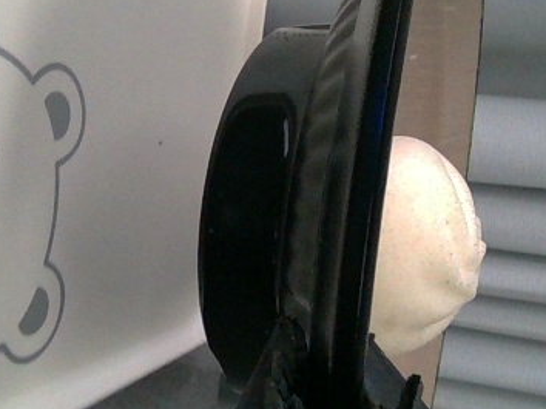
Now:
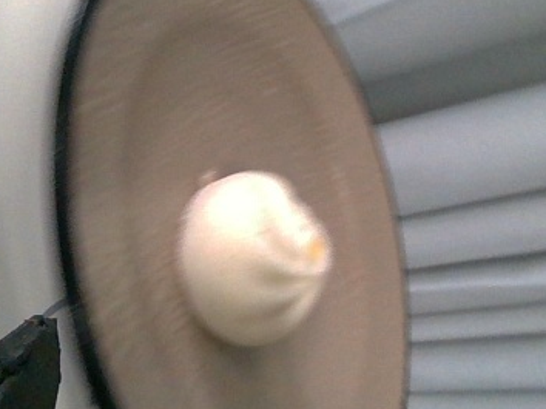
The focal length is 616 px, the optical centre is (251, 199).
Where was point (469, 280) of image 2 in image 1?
hidden
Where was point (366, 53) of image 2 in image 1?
[303, 4]
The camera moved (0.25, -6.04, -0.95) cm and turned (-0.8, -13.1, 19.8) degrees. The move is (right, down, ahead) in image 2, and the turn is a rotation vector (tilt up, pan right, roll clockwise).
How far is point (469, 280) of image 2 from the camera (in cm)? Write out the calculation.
Same point in image 1: hidden, so can't triangulate
Estimated depth ≈ 39.3 cm
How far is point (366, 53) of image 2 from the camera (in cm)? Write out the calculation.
Same point in image 1: (303, 4)
Lens distortion: small
Corrected for the turn = (303, 4) rotated by (0.8, 13.1, -19.8) degrees = (373, -43)
Parallax in y = -43 - 53 = -96 px
Pixels from centre = -43 - 199 = -242 px
Depth = (focal length · move down - pixels from centre · move ahead) / parallax = (616 · (-6.04) - (-242) · (-0.95)) / (-96) = (-3720.64 - 229.9) / (-96) = -3950.54 / (-96) = 41.2 cm
